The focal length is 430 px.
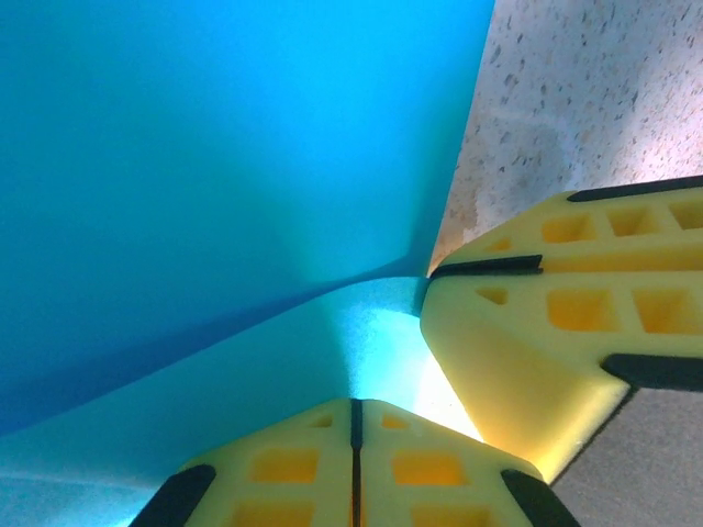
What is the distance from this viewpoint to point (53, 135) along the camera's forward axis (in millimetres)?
44

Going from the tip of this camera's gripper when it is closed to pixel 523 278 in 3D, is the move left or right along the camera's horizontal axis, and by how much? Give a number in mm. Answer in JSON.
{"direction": "right", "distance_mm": 31}

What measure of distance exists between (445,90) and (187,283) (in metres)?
0.056

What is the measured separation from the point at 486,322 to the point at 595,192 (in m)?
0.047

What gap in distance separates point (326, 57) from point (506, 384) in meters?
0.059

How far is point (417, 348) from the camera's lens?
0.337 ft

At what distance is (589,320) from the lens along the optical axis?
0.075 m

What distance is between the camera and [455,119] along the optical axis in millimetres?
84

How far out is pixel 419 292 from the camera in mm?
94

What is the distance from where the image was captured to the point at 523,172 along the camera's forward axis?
11.1cm

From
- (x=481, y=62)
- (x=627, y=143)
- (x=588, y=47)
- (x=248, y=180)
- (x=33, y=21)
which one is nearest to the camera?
(x=33, y=21)

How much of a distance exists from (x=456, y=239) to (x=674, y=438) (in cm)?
5.9

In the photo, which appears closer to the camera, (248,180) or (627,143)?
(248,180)

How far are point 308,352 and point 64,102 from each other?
55mm

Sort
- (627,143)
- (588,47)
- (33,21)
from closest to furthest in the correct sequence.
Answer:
(33,21)
(588,47)
(627,143)

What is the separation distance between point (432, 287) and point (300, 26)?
0.177 feet

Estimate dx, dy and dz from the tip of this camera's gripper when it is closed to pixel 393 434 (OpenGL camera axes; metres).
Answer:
(0.006, 0.005, 0.020)

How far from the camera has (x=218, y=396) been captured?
70mm

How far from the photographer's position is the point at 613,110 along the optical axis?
12.9 centimetres

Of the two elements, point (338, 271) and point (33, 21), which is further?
point (338, 271)

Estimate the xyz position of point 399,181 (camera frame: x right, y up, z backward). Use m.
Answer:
(0.009, 0.015, -0.080)

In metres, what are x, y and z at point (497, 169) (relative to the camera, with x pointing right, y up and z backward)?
(0.035, 0.023, -0.103)

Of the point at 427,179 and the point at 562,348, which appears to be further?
the point at 427,179

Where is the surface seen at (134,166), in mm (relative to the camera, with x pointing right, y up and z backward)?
(-26, 11, -50)

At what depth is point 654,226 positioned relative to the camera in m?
0.083

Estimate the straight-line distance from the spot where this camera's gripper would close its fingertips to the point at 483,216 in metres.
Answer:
0.058

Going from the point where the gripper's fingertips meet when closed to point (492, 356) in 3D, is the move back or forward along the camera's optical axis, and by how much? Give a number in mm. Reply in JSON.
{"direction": "back", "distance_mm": 19}
